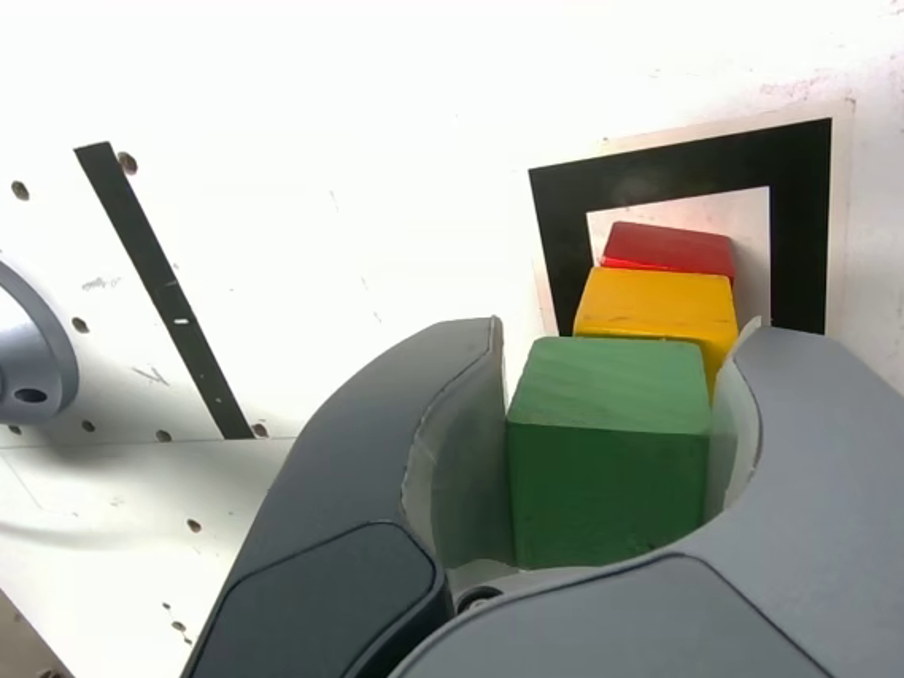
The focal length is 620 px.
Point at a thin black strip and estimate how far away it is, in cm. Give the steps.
Pixel: (100, 165)
Edges: (91, 145), (238, 439)
Size in the image = sqrt((238 - 91)^2 + (439 - 145)^2) = 329 px
True size ≈ 14.9 cm
Depth = focal length * true size / size in the image = 620 * 14.9 / 329 = 28.1 cm
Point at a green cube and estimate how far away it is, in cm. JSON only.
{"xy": [623, 483], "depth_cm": 11.4}
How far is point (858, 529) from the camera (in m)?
0.064
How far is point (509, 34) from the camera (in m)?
0.198
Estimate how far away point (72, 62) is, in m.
0.238
